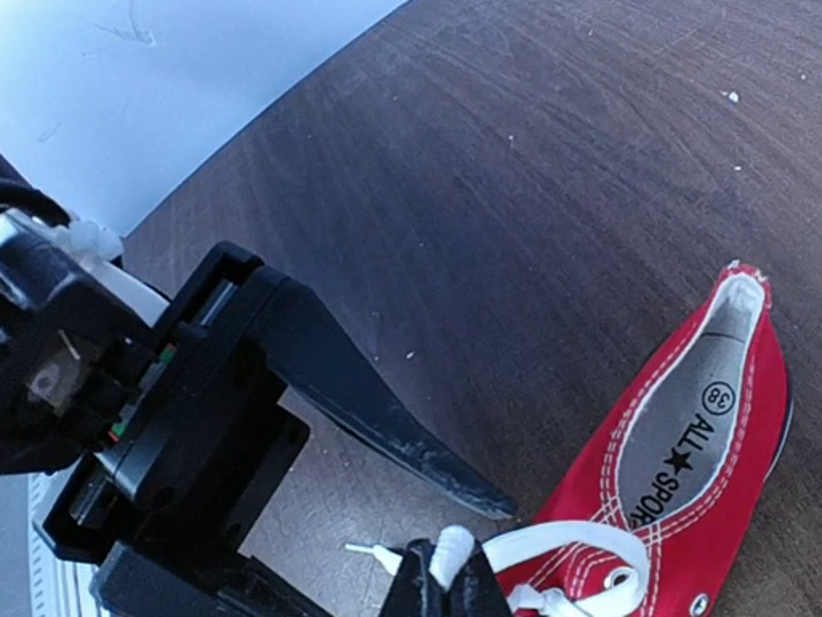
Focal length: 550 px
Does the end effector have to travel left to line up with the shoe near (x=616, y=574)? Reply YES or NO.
NO

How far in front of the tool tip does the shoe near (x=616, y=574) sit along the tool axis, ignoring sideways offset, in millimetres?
Looks like 24mm.

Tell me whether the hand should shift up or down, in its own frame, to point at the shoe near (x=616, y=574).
To aim directly at the shoe near (x=616, y=574), the end effector must shift, in its own frame, down.

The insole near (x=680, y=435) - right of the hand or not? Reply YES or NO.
YES

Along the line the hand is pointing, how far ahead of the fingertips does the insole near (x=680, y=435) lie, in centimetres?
8.3cm from the fingertips.

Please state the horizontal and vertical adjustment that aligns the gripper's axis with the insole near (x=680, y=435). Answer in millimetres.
The gripper should go 90mm to the right and 44mm down.

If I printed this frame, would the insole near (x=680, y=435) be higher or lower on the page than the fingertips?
In the frame, the insole near (x=680, y=435) appears higher than the fingertips.

